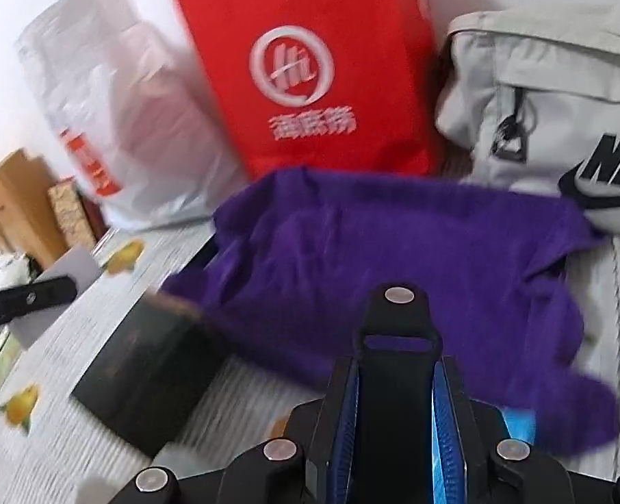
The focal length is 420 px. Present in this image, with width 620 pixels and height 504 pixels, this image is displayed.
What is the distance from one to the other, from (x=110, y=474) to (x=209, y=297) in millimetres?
191

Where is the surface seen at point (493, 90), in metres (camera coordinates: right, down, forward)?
(0.150, -0.140, 0.315)

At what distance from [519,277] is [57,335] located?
0.533 meters

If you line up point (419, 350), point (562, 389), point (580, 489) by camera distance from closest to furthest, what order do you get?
1. point (580, 489)
2. point (419, 350)
3. point (562, 389)

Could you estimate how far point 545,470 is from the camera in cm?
6.0

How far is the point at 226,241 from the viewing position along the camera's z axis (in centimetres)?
42.2

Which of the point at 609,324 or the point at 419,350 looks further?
the point at 609,324

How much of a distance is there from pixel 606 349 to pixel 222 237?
359 millimetres

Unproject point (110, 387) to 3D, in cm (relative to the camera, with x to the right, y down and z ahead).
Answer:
(-15.5, 9.8, 28.1)

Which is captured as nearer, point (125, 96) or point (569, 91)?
point (569, 91)

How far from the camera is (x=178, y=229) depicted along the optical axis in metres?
0.537

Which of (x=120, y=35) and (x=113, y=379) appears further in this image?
(x=120, y=35)

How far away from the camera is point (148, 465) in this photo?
295mm

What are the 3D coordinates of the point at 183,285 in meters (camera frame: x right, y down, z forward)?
(-0.124, 0.032, 0.395)

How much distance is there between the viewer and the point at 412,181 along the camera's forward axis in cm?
38.7

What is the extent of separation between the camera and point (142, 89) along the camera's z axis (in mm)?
437

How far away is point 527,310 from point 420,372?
209 mm

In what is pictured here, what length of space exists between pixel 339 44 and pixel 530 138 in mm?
188

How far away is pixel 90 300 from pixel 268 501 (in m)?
0.518

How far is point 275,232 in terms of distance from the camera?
447mm

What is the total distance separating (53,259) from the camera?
946 millimetres

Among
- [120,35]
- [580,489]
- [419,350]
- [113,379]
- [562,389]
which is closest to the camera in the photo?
[580,489]

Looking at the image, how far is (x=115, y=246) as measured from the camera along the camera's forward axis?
1.879 feet
